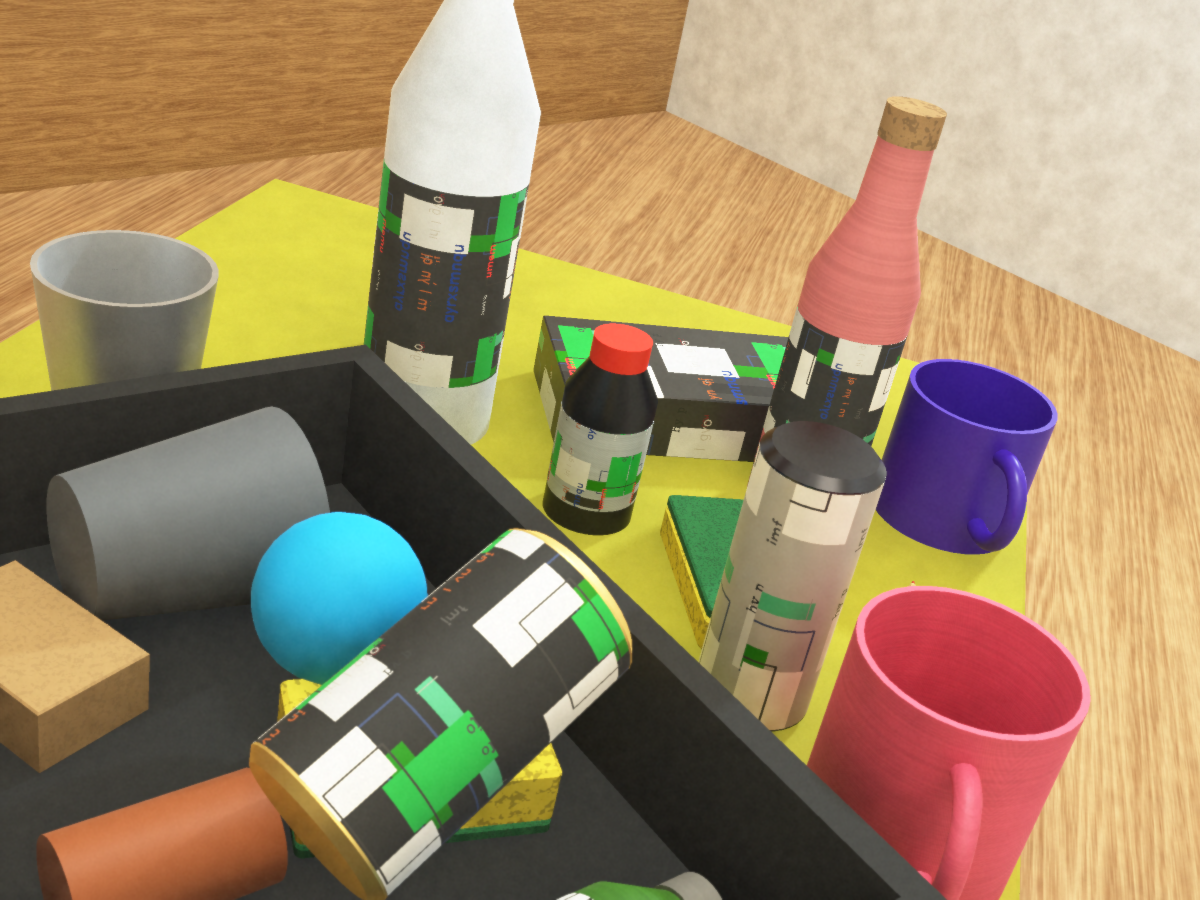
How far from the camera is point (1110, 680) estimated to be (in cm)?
209.2

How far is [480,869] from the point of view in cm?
51.9

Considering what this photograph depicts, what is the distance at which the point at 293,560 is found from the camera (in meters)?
0.513

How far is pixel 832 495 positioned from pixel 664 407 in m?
0.253

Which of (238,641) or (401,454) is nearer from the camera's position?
(238,641)

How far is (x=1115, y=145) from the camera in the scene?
3269mm

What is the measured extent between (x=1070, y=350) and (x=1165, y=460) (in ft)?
1.548

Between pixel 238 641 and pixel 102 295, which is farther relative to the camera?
pixel 102 295

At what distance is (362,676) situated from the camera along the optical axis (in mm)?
451

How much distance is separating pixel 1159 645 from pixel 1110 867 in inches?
21.85

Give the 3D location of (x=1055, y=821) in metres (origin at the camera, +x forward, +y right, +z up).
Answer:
(1.801, 0.587, -0.479)

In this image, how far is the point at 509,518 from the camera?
597mm

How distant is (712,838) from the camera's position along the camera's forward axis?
0.522m

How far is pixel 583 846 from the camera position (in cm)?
53.8

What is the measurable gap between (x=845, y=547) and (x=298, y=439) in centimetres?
23.3

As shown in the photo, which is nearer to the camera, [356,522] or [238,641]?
[356,522]

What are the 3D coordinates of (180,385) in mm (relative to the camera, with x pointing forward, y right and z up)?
(636, -191, 29)
